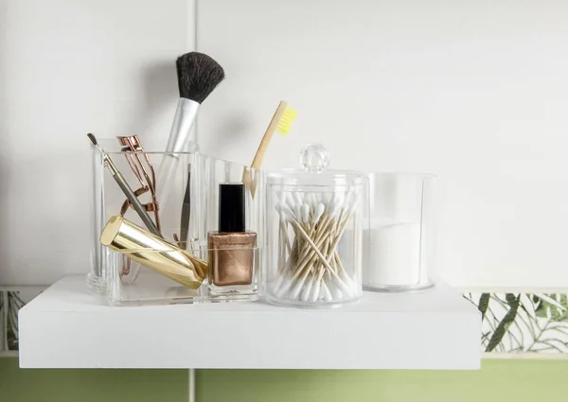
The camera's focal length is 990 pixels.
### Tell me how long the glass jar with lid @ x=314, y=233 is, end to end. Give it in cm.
10.9 cm.

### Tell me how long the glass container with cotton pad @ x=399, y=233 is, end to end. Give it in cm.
8.4 cm.

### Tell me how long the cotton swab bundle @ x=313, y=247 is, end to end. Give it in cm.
7.3 cm.

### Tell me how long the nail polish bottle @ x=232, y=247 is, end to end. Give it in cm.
7.5 cm.

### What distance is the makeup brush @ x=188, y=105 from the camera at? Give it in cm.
Maybe 73.2 cm.

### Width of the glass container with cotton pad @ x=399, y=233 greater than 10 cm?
no

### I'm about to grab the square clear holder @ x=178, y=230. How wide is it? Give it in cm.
Looks like 12.1 cm.

